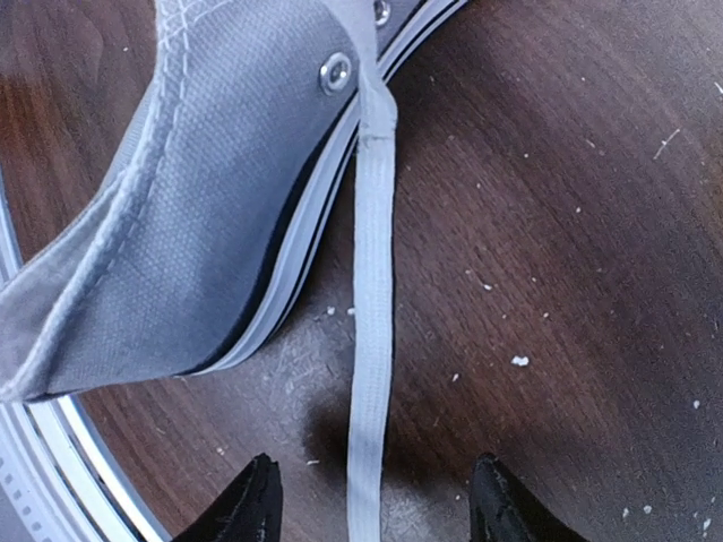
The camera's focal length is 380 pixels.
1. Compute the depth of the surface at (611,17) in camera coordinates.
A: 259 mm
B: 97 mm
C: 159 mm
B
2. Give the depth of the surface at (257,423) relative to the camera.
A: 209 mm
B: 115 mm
B
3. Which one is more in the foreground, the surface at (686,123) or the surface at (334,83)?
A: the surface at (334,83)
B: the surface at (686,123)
A
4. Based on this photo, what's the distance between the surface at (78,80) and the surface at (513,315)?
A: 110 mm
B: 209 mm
B
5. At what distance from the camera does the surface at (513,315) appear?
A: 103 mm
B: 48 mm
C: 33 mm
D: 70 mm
A
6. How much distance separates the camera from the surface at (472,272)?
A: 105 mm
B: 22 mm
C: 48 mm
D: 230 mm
A
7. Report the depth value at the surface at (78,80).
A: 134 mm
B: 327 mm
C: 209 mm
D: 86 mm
A
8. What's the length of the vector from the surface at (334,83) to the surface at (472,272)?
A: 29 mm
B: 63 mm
B
